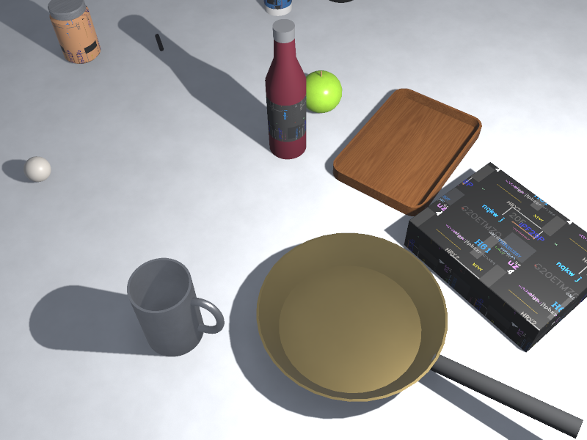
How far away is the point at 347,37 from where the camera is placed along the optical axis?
121.2 centimetres

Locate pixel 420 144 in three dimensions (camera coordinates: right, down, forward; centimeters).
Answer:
(20.6, -12.3, 103.7)

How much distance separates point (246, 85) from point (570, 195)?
565 mm

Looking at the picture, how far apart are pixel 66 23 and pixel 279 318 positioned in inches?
25.59

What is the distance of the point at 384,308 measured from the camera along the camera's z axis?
2.804ft

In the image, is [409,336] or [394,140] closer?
[409,336]

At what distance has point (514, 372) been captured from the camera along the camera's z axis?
802 mm

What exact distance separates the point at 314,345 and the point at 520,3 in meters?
0.849

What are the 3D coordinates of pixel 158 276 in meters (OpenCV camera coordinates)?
(-0.169, 0.070, 0.800)

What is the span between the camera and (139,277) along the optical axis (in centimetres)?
77.6

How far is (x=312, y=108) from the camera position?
106.0 centimetres

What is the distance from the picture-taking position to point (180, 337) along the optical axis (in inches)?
31.08

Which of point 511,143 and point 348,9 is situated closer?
point 511,143

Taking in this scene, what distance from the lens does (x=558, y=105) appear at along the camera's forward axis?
3.572 ft

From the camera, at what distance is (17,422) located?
2.538 feet

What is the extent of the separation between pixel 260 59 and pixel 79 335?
0.600 meters

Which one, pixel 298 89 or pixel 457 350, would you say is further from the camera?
pixel 298 89
